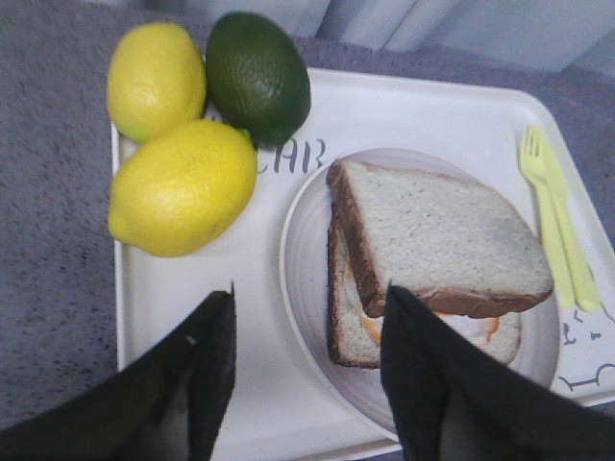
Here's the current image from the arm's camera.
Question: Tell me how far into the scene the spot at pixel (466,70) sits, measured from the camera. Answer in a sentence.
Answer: In camera coordinates, the spot at pixel (466,70) has a depth of 45.2 centimetres.

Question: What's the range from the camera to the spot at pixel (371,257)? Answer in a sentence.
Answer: The spot at pixel (371,257) has a depth from the camera of 26.0 centimetres.

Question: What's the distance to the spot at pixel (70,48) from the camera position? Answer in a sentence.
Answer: The camera sees the spot at pixel (70,48) at a depth of 31.3 centimetres.

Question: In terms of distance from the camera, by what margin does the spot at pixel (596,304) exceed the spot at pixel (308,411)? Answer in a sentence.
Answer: The depth gap between the spot at pixel (308,411) and the farther spot at pixel (596,304) is 10.6 centimetres.

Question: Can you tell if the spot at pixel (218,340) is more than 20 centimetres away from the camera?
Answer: no

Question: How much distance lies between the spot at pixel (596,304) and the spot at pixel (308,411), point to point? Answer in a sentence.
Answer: A string stretched from the spot at pixel (596,304) to the spot at pixel (308,411) would measure 25.1 centimetres.

